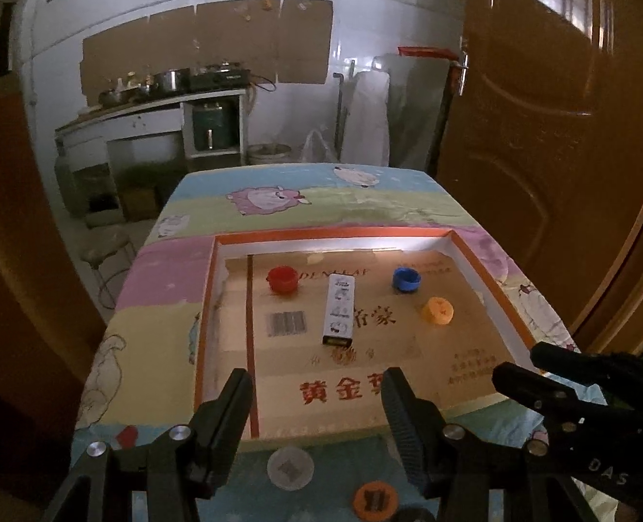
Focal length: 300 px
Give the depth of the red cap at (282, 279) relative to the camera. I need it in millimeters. 290 mm
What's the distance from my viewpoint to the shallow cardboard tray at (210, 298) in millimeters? 259 mm
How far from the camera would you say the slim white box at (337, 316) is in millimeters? 255 mm
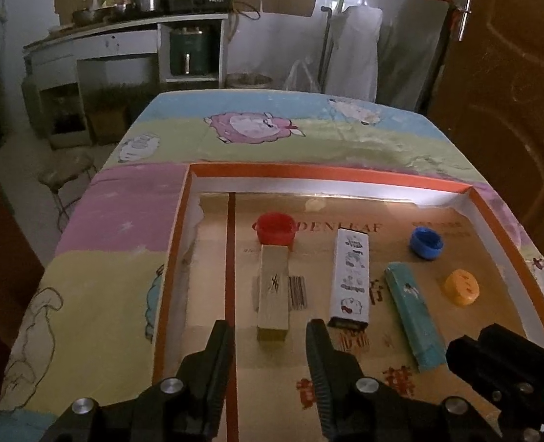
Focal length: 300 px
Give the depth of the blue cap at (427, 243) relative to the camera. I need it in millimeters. 228 mm
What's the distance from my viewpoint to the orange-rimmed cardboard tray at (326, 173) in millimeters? 266 mm
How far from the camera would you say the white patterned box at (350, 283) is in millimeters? 189 mm
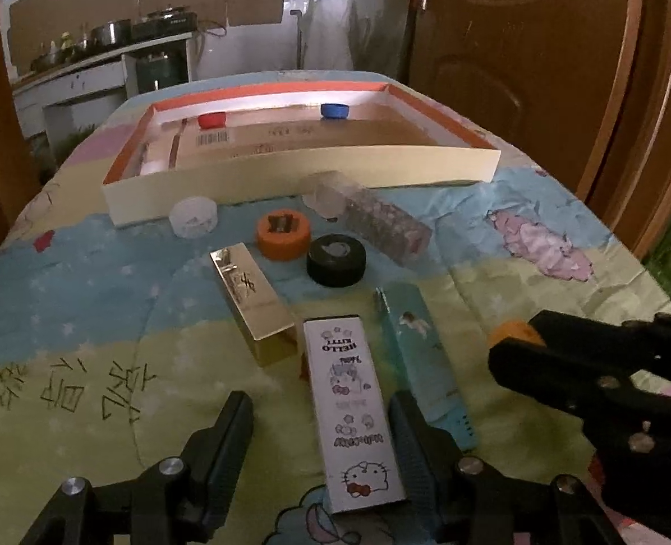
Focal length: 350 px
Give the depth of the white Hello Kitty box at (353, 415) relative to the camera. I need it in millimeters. 110 mm
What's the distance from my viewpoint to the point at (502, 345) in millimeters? 111 mm
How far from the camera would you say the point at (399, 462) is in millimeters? 96 mm
